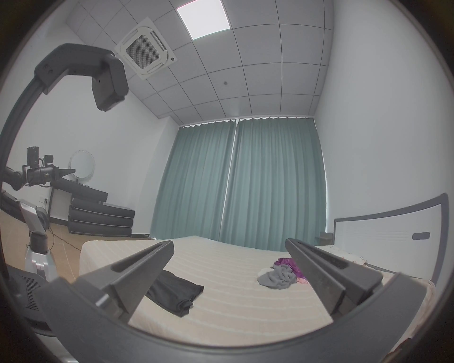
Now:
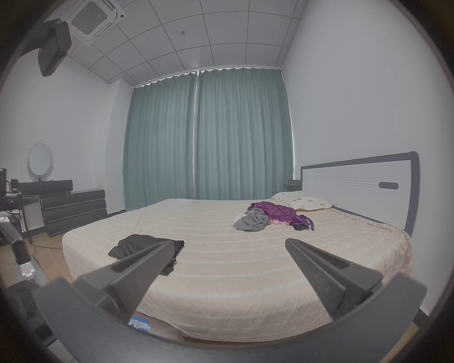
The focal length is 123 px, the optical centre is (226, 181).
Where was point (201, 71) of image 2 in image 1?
[240, 120]
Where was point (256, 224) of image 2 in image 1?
[281, 282]
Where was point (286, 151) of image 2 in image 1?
[319, 201]
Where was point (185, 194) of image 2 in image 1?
[211, 233]
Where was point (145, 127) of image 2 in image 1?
[185, 163]
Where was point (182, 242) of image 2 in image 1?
[202, 287]
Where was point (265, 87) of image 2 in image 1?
[299, 136]
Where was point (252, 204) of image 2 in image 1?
[280, 259]
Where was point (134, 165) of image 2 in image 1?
[168, 196]
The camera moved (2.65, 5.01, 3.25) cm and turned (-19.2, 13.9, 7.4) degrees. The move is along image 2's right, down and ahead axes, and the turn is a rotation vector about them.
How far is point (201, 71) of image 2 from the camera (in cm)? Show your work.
Same point in image 1: (240, 120)
Lens distortion: too large to triangulate
Depth by eye ≈ 192.8 cm
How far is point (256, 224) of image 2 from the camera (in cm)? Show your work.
Same point in image 1: (281, 282)
Lens distortion: too large to triangulate
Depth by eye ≈ 68.4 cm
